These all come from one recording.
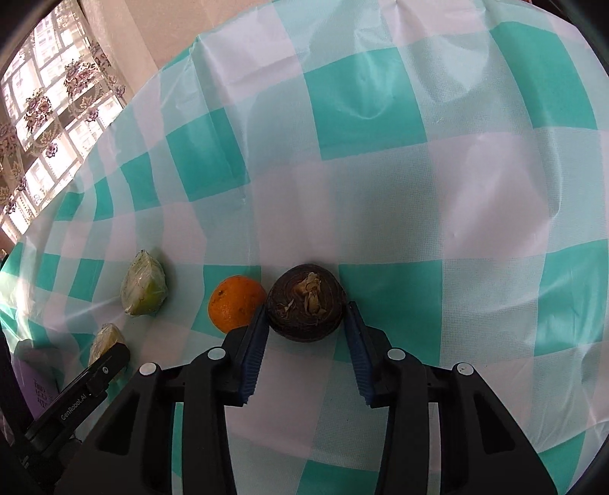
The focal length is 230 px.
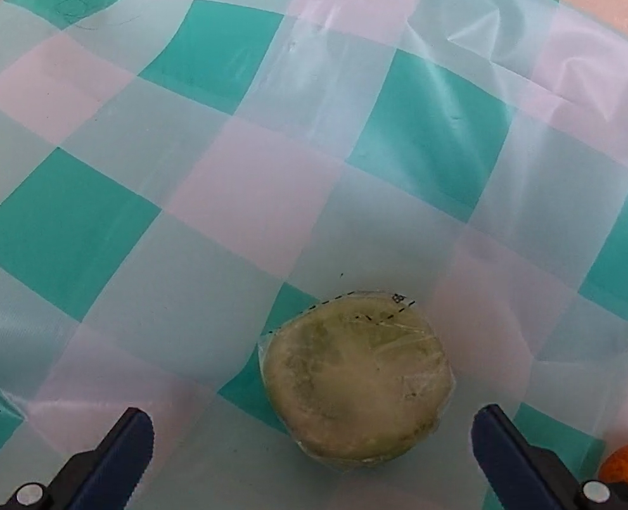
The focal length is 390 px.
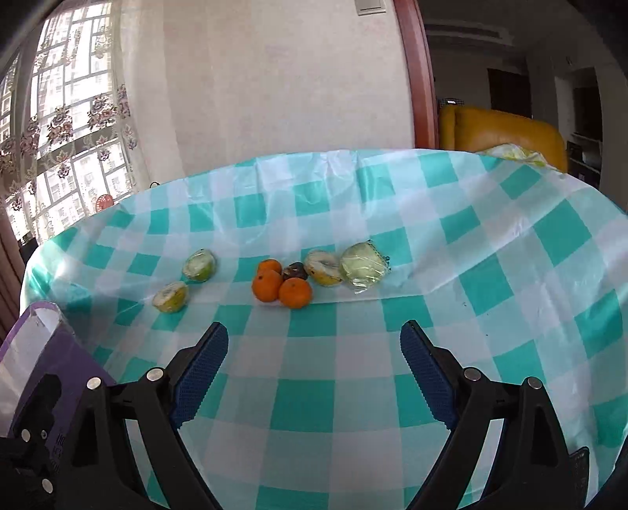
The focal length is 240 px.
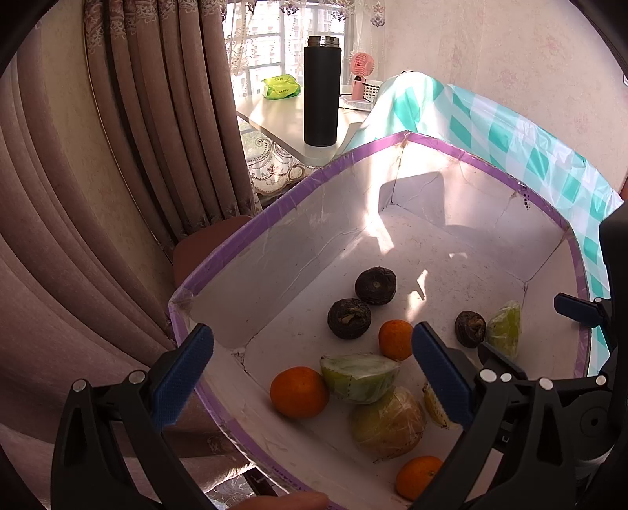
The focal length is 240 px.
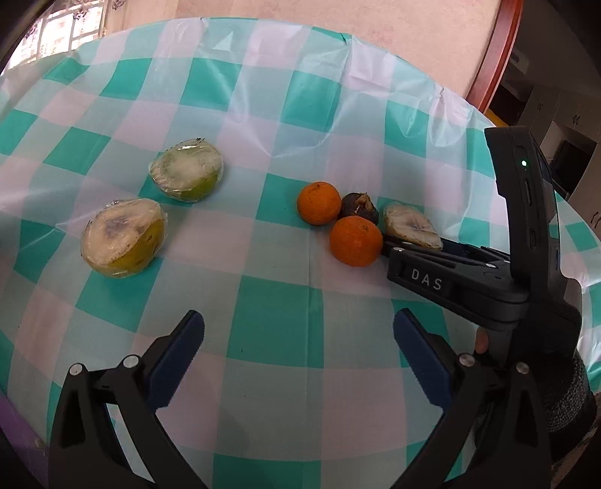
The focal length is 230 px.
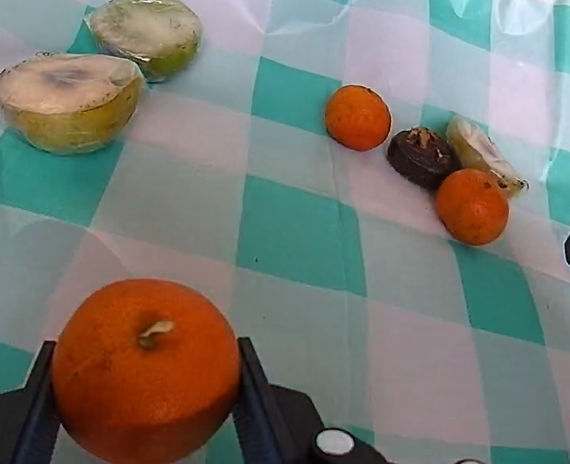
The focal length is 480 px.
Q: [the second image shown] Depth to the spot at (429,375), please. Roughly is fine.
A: Close to 12 cm.
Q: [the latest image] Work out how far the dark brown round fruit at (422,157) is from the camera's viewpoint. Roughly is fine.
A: Estimated at 27 cm.
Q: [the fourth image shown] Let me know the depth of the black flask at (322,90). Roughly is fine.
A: Looks like 35 cm.
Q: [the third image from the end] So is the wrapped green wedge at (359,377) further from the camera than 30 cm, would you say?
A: no
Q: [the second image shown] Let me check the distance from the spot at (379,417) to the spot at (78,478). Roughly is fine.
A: The distance is about 9 cm.
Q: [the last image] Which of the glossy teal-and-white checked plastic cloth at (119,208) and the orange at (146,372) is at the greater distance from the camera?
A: The glossy teal-and-white checked plastic cloth is farther.
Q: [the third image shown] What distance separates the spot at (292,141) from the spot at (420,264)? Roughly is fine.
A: Straight line: 68 cm.
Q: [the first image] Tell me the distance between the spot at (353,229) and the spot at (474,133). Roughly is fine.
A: Straight line: 8 cm.
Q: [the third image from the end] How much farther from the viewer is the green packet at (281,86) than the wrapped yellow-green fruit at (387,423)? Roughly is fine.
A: Estimated 56 cm.
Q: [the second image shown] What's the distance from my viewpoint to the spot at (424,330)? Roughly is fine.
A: It's 13 cm away.
